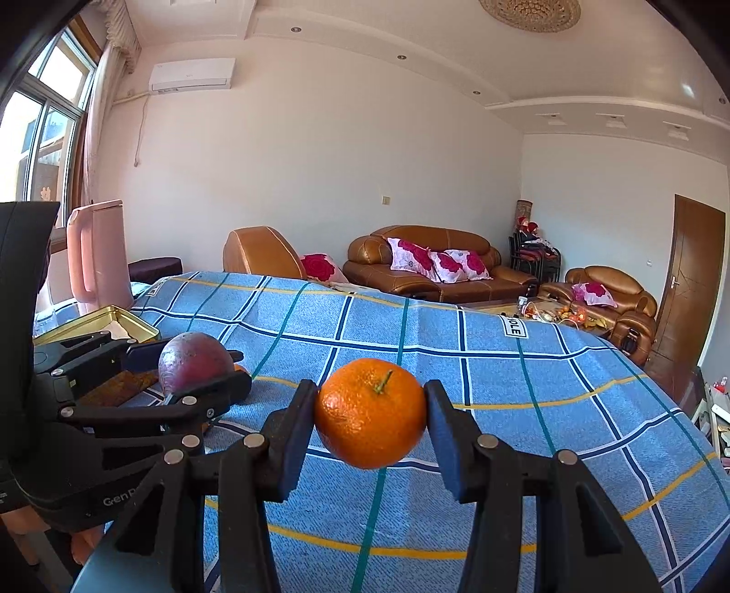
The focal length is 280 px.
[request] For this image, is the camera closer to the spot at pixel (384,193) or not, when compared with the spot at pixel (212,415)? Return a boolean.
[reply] false
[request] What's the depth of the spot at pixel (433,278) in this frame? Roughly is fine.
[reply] 2.4 m
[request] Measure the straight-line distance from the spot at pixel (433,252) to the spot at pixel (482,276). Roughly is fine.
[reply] 0.6 m
